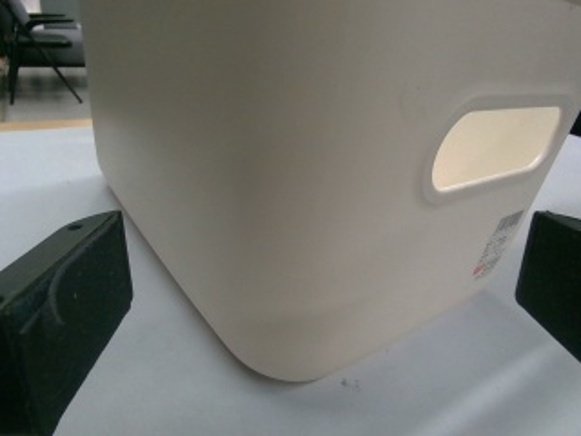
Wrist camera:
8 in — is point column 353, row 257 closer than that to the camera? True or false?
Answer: True.
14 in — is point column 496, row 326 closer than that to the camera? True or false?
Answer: True.
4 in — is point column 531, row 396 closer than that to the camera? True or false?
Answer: False.
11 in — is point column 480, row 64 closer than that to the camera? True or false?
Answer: True.
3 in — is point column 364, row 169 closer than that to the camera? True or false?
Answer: False.
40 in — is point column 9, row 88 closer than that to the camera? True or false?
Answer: False.
